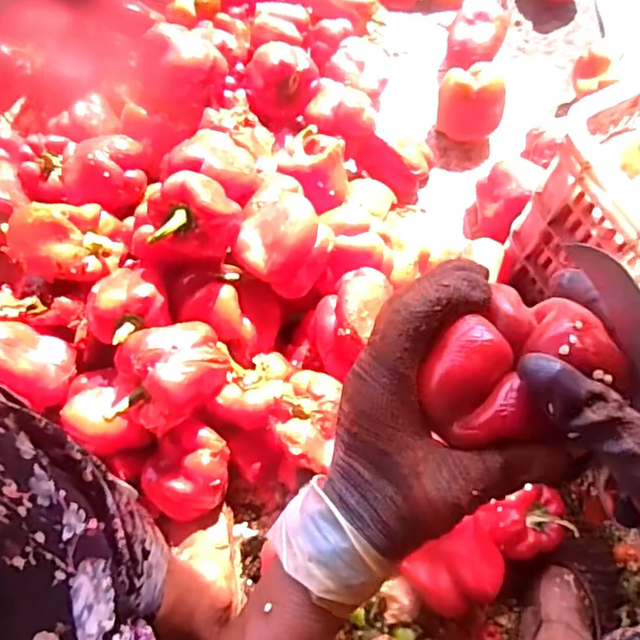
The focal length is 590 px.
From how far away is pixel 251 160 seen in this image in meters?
0.709

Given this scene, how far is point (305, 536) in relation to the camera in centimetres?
28.2

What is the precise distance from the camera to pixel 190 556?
60.8 centimetres

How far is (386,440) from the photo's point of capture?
26.6 cm

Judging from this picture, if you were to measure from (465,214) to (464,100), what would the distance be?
6.38 inches

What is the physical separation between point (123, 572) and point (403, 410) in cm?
24.3

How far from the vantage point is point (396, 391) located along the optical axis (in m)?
0.266

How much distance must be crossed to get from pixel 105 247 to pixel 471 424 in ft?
1.704

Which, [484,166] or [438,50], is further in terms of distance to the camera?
[438,50]

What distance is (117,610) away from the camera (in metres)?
0.325

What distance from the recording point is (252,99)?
2.648 feet

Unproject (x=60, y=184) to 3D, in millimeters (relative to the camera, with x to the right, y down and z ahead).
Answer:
(-323, -168, 731)

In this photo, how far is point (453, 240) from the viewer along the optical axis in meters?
0.834

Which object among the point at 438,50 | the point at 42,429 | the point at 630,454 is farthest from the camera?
the point at 438,50

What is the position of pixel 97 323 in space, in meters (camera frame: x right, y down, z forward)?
(-0.233, 0.004, 0.613)

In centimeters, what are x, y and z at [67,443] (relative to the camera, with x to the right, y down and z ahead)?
(-14.2, 7.0, 33.0)

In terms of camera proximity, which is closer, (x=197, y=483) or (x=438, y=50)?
(x=197, y=483)

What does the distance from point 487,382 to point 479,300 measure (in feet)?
0.125

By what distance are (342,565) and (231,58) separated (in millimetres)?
733

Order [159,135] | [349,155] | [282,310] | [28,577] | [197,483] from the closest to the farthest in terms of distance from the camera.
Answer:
[28,577]
[197,483]
[282,310]
[159,135]
[349,155]

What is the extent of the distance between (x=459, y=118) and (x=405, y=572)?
2.024ft

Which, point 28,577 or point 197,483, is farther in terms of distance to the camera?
point 197,483

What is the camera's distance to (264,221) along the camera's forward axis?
62.1cm
